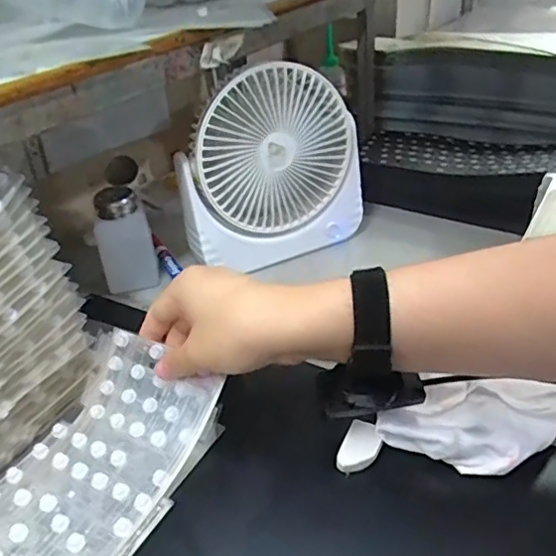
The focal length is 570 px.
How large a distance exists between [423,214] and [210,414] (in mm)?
410

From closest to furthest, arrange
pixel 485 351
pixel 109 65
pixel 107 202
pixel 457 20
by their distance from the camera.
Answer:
pixel 485 351
pixel 109 65
pixel 107 202
pixel 457 20

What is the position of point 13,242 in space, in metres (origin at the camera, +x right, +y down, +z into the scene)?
(-0.180, -0.024, 0.389)

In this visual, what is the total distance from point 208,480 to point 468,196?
1.448 ft

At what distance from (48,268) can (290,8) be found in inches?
13.76

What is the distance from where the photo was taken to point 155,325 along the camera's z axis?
42.0cm

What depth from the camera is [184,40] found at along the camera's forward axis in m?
0.449

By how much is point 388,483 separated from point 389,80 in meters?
0.621

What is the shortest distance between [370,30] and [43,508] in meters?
0.622

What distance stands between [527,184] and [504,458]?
351 millimetres

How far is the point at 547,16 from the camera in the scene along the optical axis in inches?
65.50

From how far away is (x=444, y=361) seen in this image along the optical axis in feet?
1.119

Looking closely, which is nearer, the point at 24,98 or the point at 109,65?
the point at 24,98

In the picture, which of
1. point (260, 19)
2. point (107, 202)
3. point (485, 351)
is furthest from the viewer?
point (107, 202)

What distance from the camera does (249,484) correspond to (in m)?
0.384

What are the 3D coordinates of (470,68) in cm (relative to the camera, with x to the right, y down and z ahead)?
(25.7, -28.1, 76.4)

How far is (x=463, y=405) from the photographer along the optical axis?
39.3cm

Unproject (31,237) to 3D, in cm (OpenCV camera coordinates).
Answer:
(-17.4, -2.8, 40.3)

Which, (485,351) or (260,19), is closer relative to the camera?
(485,351)

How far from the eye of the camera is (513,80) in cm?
74.0

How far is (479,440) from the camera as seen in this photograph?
0.366 metres

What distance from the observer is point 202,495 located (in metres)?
0.379

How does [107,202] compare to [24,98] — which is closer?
[24,98]
